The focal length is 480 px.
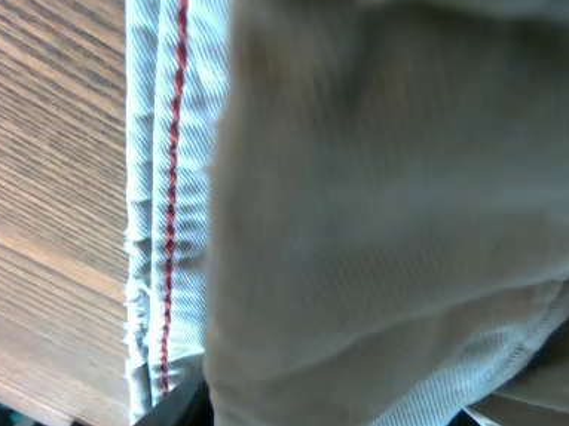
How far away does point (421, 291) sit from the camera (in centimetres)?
7.3

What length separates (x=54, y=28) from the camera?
8.4 cm

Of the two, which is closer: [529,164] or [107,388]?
[529,164]

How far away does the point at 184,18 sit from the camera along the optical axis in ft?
0.233

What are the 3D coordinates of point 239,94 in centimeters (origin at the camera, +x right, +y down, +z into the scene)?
(-0.6, -1.8, 7.3)

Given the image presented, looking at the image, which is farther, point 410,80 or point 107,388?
point 107,388

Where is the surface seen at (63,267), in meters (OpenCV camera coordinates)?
(-0.066, 0.017, 0.149)

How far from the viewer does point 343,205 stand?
70mm

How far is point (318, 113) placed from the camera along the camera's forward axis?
0.215ft

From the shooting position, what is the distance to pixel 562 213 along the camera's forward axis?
6.7 cm

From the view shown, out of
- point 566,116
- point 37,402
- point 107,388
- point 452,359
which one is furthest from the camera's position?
point 37,402

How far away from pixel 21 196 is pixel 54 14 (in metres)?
0.062

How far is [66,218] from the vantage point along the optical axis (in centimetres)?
12.8

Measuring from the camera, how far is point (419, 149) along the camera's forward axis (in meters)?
0.063

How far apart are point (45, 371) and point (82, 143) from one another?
0.602 ft

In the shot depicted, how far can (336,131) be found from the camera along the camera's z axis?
6.6cm

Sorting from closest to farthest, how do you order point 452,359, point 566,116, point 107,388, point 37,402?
1. point 566,116
2. point 452,359
3. point 107,388
4. point 37,402

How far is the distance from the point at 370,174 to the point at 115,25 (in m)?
0.047

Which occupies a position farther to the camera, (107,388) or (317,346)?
(107,388)

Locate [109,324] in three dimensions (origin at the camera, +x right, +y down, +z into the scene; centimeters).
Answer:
(-6.0, 3.8, 16.8)

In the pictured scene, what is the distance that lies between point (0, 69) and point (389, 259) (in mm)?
82

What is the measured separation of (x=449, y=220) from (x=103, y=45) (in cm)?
6.3
